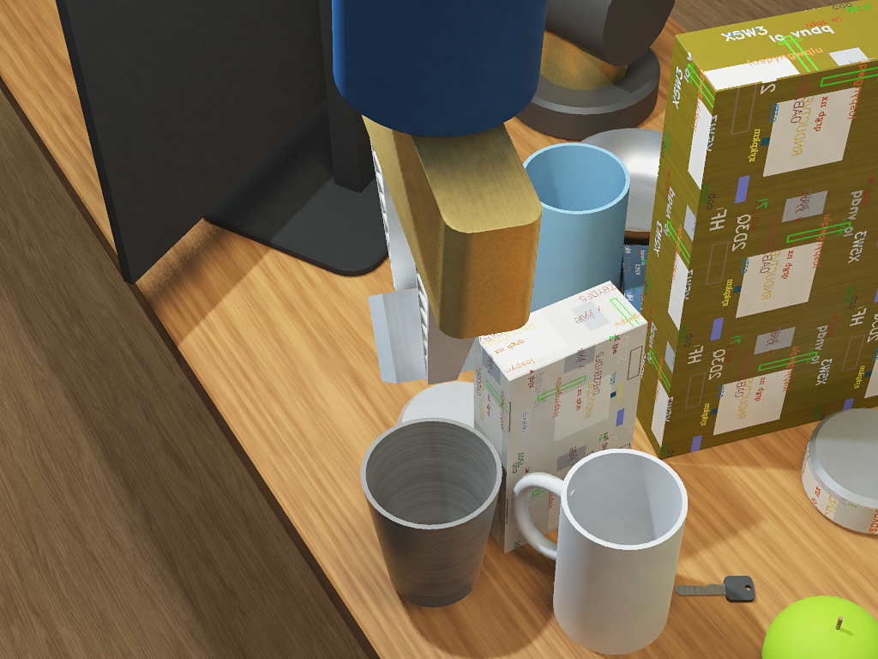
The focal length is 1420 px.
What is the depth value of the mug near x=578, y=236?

roughly 99.2 centimetres

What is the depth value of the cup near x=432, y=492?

roughly 90.5 centimetres

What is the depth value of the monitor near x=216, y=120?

roughly 98.0 centimetres

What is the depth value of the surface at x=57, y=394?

roughly 227.4 centimetres

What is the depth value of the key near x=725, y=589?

roughly 89.3 centimetres

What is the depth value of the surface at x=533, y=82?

roughly 43.1 centimetres

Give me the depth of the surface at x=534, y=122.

roughly 121.3 centimetres

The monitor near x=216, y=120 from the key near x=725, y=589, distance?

roughly 46.3 centimetres

